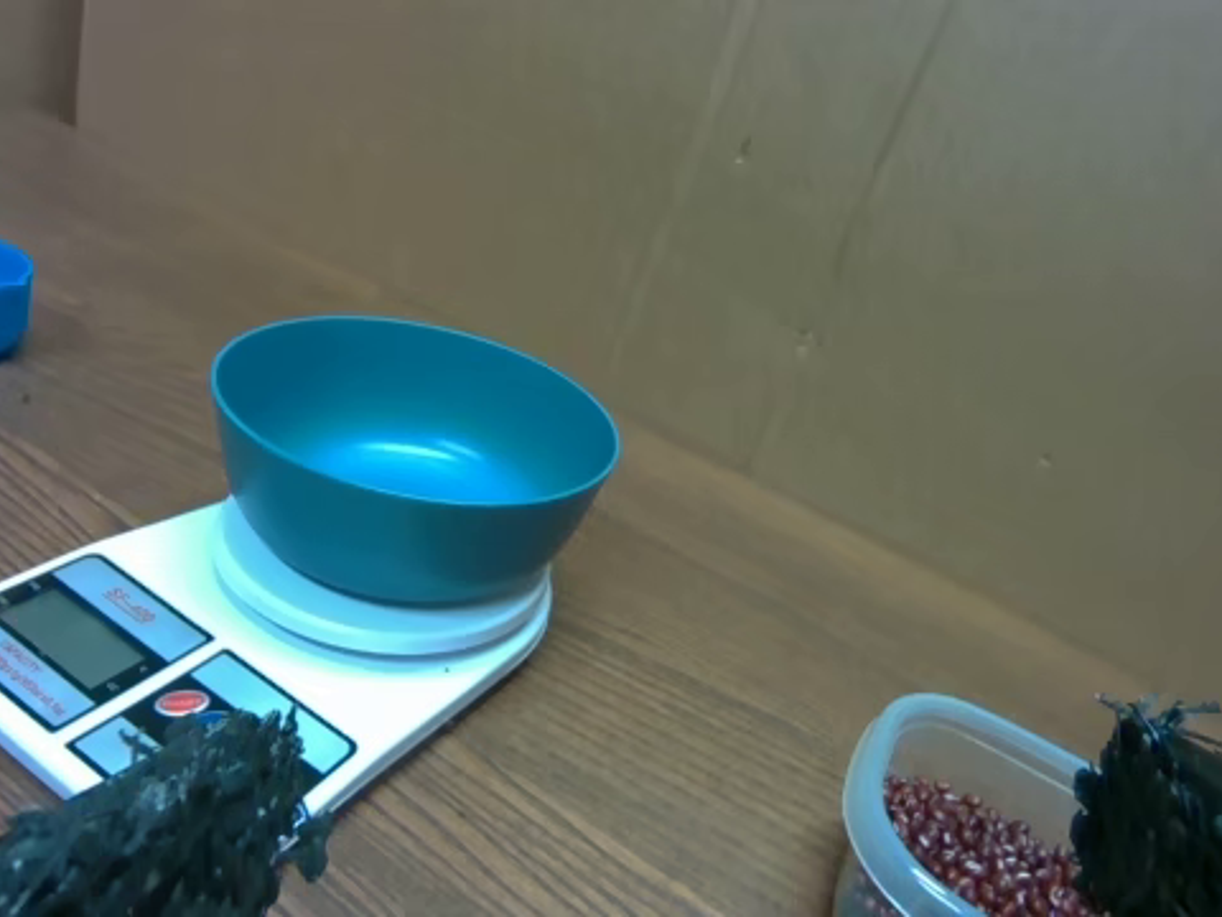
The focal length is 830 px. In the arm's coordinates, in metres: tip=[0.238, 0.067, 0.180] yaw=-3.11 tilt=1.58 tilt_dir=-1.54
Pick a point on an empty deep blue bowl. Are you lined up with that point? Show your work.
Empty deep blue bowl: pixel (413, 459)
Going straight down, the gripper lands: below the image
Offset right in the image ≈ -0.103 m
Offset up in the image ≈ 0.304 m
Image right, in the arm's axes = (cos(yaw), sin(yaw)) = (cos(-3.11), sin(-3.11)) = (-1.000, -0.032)
Image up, in the arm's axes = (-sin(yaw), cos(yaw)) = (0.032, -1.000)
Move = offset right * image right + offset up * image up = -0.103 * (-1.000, -0.032) + 0.304 * (0.032, -1.000) = (0.113, -0.301) m
Target = tip + move = (0.238, 0.067) + (0.113, -0.301) = (0.351, -0.234) m
Length of the move = sqrt(0.113^2 + (-0.301)^2) = 0.322 m
Lined up (within 0.02 m)? 0.322 >= 0.02, so no
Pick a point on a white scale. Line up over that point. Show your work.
White scale: pixel (138, 650)
Going straight down, the gripper lands: below the image
Offset right in the image ≈ -0.150 m
Offset up in the image ≈ 0.162 m
Image right, in the arm's axes = (cos(yaw), sin(yaw)) = (cos(-3.11), sin(-3.11)) = (-1.000, -0.032)
Image up, in the arm's axes = (-sin(yaw), cos(yaw)) = (0.032, -1.000)
Move = offset right * image right + offset up * image up = -0.150 * (-1.000, -0.032) + 0.162 * (0.032, -1.000) = (0.155, -0.157) m
Target = tip + move = (0.238, 0.067) + (0.155, -0.157) = (0.393, -0.090) m
Length of the move = sqrt(0.155^2 + (-0.157)^2) = 0.221 m
Lined up already (within 0.02 m)? 0.221 >= 0.02, so no
